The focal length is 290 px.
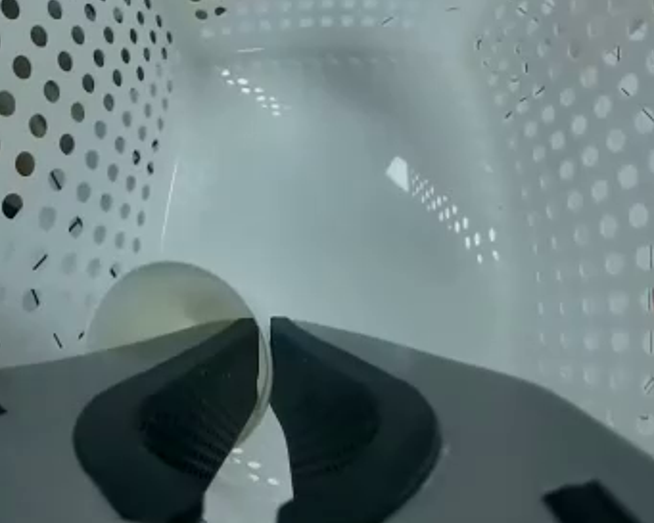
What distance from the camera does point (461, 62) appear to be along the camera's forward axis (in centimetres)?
16.6

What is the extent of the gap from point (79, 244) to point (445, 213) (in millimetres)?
189

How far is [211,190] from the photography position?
16.0 centimetres

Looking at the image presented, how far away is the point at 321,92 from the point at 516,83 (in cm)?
12.1

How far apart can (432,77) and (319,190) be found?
0.11 metres

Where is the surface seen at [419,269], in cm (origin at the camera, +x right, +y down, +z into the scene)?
(5.3, 0.5, 17.1)

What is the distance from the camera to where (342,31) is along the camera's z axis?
5.85 inches

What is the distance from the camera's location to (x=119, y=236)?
0.391 feet

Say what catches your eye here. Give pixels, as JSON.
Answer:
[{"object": "cup", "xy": [162, 313]}]

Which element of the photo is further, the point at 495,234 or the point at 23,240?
the point at 495,234

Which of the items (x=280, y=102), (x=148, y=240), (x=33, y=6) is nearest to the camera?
(x=33, y=6)

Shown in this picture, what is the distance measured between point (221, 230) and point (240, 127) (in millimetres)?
68

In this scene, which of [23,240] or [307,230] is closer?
[23,240]

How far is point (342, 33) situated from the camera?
0.492 feet

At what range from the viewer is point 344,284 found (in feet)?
0.55

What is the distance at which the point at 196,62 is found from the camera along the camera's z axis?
0.15m

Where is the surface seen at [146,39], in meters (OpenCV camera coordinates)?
(-0.093, -0.114, 0.103)

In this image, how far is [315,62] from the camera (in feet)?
0.54
